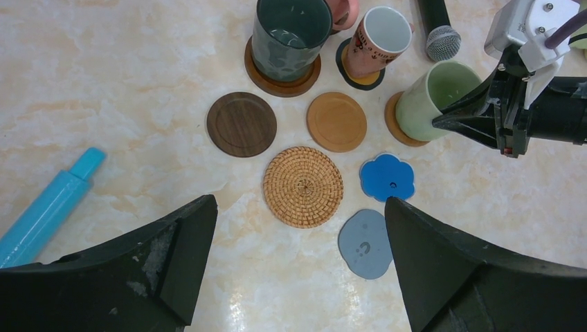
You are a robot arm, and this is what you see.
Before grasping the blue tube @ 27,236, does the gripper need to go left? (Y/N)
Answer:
Y
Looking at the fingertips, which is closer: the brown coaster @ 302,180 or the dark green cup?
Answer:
Pretty sure it's the brown coaster.
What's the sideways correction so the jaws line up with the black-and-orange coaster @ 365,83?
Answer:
That's 10.2 centimetres right.
